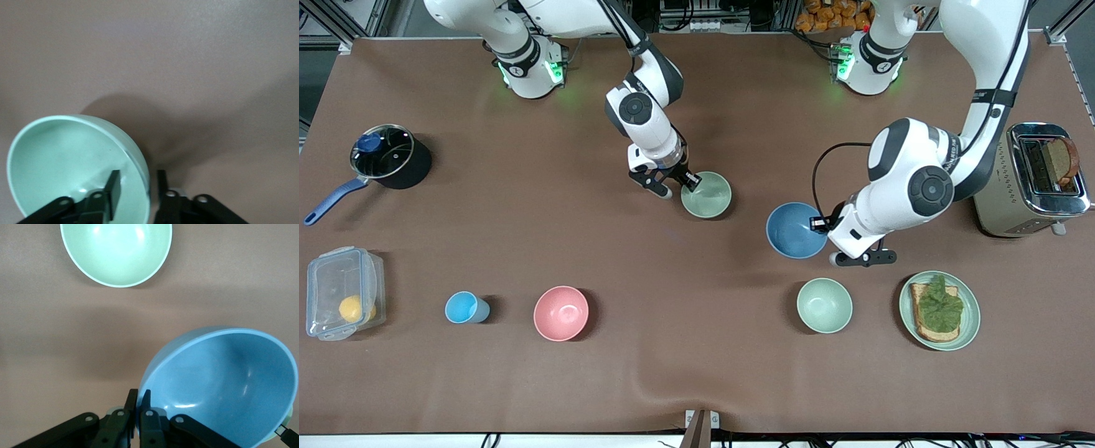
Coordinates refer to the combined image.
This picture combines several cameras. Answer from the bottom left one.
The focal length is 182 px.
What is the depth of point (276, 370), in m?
0.152
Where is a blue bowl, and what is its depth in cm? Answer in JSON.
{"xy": [225, 382], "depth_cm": 18.7}
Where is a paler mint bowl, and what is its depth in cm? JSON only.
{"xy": [117, 252], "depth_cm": 27.0}
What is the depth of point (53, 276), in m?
0.277
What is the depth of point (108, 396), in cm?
35.7
